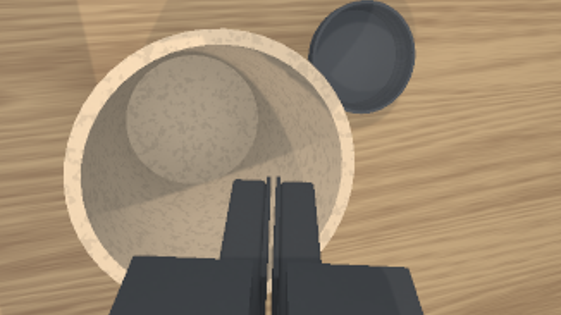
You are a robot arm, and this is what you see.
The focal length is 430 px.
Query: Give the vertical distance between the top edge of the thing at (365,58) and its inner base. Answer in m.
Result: 0.012 metres
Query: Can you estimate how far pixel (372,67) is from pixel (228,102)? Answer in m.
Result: 0.078 metres
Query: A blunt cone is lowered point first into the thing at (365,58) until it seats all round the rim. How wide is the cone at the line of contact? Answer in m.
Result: 0.051 metres
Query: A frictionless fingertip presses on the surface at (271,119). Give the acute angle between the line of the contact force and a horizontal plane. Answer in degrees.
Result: 6°
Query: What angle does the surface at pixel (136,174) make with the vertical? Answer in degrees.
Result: 7°
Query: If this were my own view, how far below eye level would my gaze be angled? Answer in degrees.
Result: 68°
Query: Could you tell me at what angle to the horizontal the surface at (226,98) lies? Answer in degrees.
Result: 0°
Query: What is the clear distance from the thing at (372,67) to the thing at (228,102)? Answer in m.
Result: 0.023 metres
